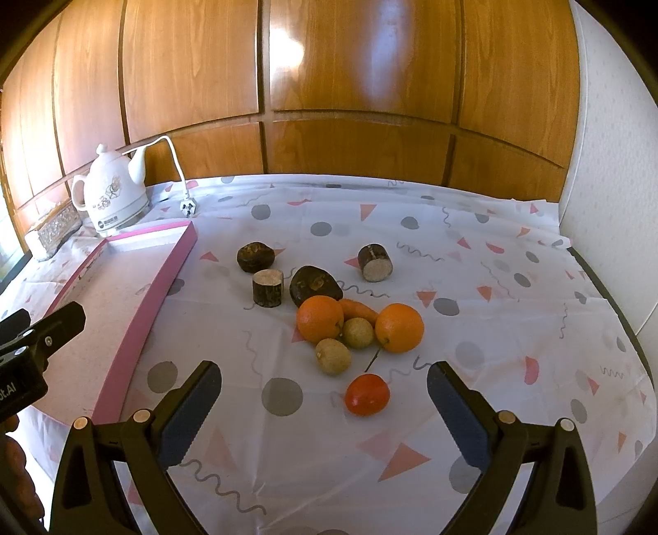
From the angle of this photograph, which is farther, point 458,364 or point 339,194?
point 339,194

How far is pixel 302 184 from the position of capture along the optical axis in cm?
48.0

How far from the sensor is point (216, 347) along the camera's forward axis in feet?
0.65

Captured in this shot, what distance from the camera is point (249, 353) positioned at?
0.644 ft

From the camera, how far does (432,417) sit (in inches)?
6.01

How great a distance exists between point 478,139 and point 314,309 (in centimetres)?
51.3

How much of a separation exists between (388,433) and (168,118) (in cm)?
66.4

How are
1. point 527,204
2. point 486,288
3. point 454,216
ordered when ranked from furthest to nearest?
point 527,204 → point 454,216 → point 486,288

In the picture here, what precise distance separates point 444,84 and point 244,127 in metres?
0.42

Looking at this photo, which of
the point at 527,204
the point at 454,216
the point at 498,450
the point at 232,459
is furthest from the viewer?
the point at 527,204

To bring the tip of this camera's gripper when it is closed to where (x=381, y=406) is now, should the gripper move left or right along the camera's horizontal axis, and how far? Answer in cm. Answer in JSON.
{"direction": "right", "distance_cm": 3.7}

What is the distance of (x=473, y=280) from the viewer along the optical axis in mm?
277

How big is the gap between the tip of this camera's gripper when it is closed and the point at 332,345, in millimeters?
53

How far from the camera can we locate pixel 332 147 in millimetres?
452

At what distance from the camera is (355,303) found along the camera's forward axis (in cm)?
22.4

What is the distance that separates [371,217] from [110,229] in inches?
20.41

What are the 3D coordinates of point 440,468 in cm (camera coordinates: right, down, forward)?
(7.7, 12.0, 12.1)

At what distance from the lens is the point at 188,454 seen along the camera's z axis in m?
0.12

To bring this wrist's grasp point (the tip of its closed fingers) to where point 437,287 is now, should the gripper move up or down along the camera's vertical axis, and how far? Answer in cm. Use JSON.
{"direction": "up", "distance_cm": 3.6}

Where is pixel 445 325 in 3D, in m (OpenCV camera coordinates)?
(0.119, 0.038, 0.224)

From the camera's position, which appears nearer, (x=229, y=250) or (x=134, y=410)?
(x=134, y=410)

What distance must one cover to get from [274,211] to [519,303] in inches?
14.47

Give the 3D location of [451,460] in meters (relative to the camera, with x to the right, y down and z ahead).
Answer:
(0.087, 0.117, 0.125)

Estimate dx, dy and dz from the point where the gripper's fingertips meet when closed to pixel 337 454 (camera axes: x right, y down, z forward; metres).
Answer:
(0.008, 0.070, 0.006)

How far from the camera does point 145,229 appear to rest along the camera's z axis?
0.31m

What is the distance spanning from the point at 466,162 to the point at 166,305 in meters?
0.59

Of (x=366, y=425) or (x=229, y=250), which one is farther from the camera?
(x=229, y=250)
